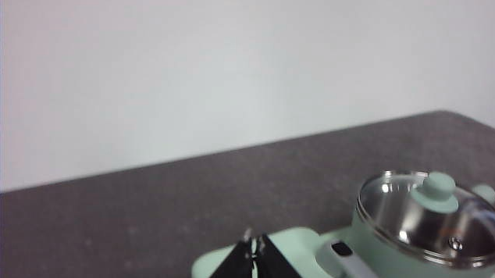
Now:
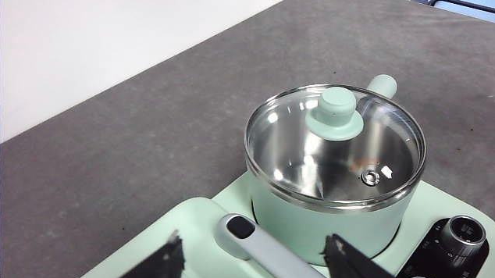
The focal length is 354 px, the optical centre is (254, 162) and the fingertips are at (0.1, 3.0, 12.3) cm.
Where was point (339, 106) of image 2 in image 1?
[441, 185]
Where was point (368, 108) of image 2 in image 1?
[466, 200]
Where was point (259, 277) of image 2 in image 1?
out of view
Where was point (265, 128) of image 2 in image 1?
[377, 192]
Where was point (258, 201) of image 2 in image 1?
[357, 245]
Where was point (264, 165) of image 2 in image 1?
[371, 214]
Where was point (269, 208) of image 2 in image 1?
[366, 251]
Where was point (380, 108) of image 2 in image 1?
[476, 203]
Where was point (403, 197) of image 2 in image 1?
[479, 268]
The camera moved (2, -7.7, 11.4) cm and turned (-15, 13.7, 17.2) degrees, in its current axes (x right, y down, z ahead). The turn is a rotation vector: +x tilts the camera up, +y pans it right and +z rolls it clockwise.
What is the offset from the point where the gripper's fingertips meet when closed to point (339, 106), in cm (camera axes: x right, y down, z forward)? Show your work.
In image 1: (441, 185)
Lens distortion: small
Corrected for the turn = (441, 185) rotated by (15, -13.7, -17.2) degrees = (333, 53)
Disparity in y = 53 − 106 = -53 px
Pixels from centre = 53 − 162 = -109 px
Depth = (focal length × move down − pixels from centre × move ahead) / disparity = (354 × (-7.7) − (-109) × 11.4) / (-53) = (-2725.8 − (-1242.6)) / (-53) = -1483.2 / (-53) = 28.0 cm
Right of the camera = (x − centre x) × depth / focal length = (339 − 254) × 28.0 / 354 = 6.7 cm
Down from the camera = (y − centre y) × depth / focal length = (106 − 162) × 28.0 / 354 = -4.4 cm
From the fingertips = (right, down, depth) − fingertips = (6.7, -4.4, 28.0) − (0.1, 3.0, 12.3) = (6.6, -7.4, 15.7) cm
Between the fingers? no
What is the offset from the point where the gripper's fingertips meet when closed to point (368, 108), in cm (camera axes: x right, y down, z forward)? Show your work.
In image 1: (466, 200)
Lens distortion: small
Corrected for the turn = (466, 200) rotated by (15, -13.7, -17.2) degrees = (357, 61)
Disparity in y = 61 − 108 = -47 px
Pixels from centre = 61 − 162 = -101 px
Depth = (focal length × move down − pixels from centre × move ahead) / disparity = (354 × (-7.7) − (-101) × 11.4) / (-47) = (-2725.8 − (-1151.4)) / (-47) = -1574.4 / (-47) = 33.5 cm
Right of the camera = (x − centre x) × depth / focal length = (368 − 254) × 33.5 / 354 = 10.8 cm
Down from the camera = (y − centre y) × depth / focal length = (108 − 162) × 33.5 / 354 = -5.1 cm
From the fingertips = (right, down, depth) − fingertips = (10.8, -5.1, 33.5) − (0.1, 3.0, 12.3) = (10.7, -8.1, 21.2) cm
Between the fingers? no
